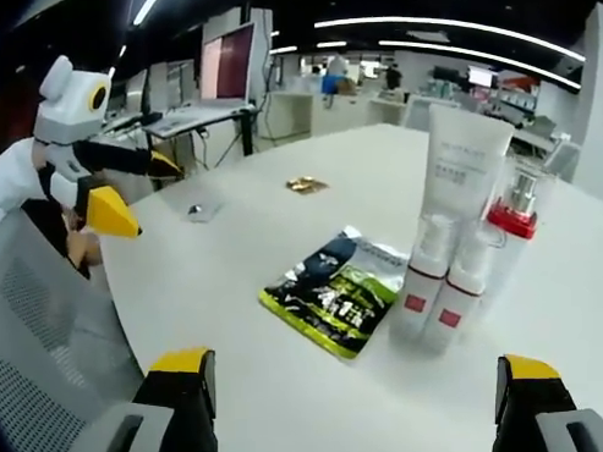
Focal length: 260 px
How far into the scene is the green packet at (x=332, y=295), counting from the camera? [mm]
249 millimeters

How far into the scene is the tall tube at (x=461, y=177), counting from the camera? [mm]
150 millimeters

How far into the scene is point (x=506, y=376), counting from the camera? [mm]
59 millimeters

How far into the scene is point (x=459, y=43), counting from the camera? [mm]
3349 millimeters

